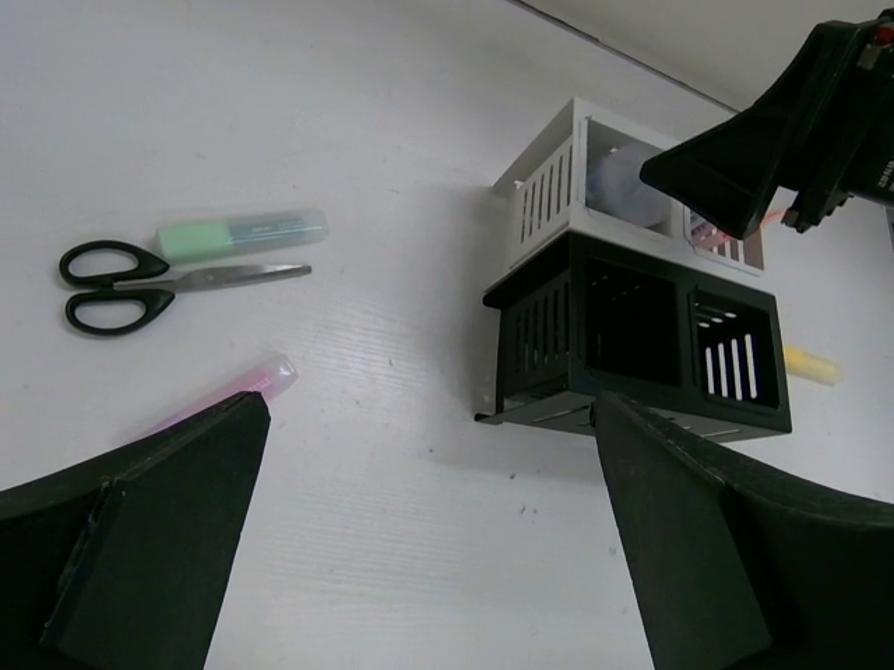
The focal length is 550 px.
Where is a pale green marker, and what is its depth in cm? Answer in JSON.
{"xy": [210, 237], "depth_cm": 37.2}
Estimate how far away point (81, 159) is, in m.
0.367
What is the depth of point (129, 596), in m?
0.087
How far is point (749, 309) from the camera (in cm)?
40.5
